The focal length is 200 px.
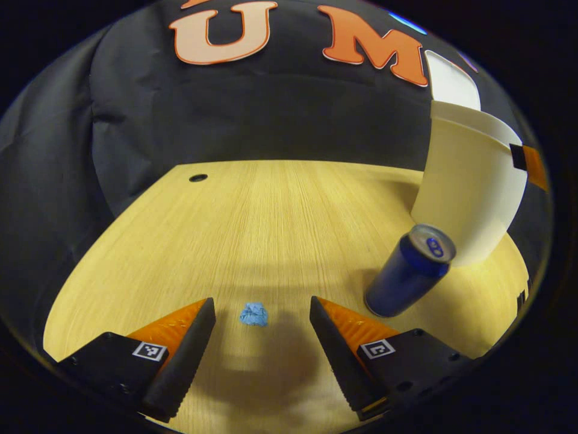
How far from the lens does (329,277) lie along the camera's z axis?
22.4cm

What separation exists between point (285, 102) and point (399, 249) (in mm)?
487

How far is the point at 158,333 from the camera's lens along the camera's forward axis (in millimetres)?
72

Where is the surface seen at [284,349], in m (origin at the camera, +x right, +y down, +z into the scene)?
(0.002, 0.143, 0.144)

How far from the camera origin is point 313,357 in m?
0.137

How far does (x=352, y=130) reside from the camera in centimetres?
49.6

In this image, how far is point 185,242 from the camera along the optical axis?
0.259 metres

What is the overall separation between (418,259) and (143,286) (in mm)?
304

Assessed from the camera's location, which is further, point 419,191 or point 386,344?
point 419,191

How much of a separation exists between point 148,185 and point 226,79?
435mm

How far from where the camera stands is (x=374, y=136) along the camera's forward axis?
1.660ft

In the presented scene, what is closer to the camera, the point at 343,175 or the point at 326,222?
the point at 326,222

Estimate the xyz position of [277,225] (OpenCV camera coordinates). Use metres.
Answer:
(-0.018, 0.015, 0.306)

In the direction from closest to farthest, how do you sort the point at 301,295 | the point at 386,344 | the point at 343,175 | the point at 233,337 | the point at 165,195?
the point at 386,344 < the point at 233,337 < the point at 301,295 < the point at 165,195 < the point at 343,175

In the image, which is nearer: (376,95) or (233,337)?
(233,337)

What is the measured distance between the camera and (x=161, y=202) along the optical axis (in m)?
0.350

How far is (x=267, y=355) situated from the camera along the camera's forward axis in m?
0.137

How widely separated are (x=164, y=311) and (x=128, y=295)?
0.066 m

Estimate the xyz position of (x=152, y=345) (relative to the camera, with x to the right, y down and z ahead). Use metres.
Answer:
(-0.064, 0.073, 0.057)

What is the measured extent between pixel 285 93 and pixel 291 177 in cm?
26.8

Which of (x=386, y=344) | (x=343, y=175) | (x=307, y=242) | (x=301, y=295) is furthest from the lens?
(x=343, y=175)

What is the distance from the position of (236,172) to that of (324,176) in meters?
0.227

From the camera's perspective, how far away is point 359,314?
11.2 cm
